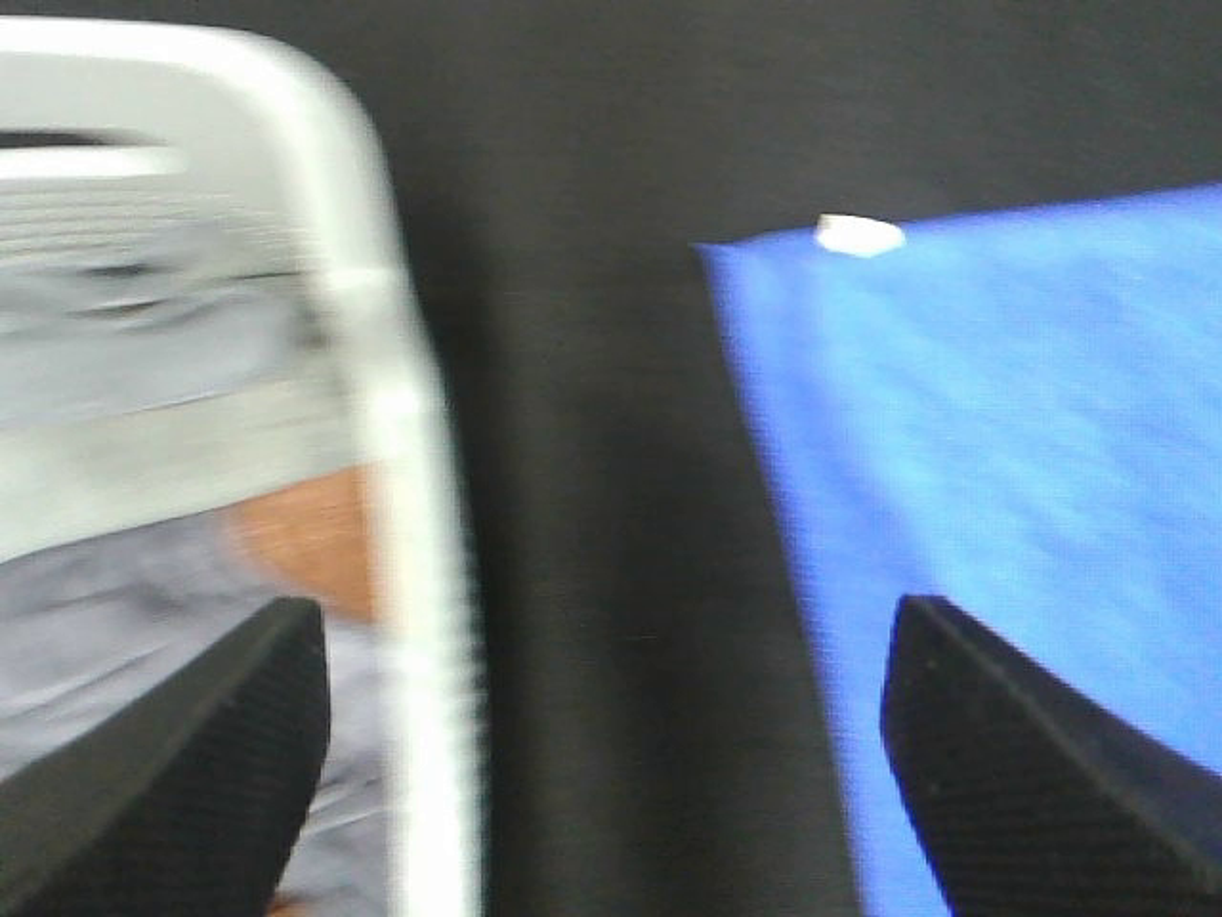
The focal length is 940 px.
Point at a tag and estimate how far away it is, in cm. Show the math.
Location: (860, 235)
Edges: (816, 229), (903, 244)
Size in pixels = sqrt((903 - 816)**2 + (244 - 229)**2) = 88 px
Physical size ~ 4.1 cm
Depth = focal length * physical size / size in pixels = 940 * 4.1 / 88 = 43.8 cm
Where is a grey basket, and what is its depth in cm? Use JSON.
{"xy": [401, 440], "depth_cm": 27.4}
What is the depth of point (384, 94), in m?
0.455
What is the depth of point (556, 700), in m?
0.391
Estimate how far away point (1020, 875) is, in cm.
8.8
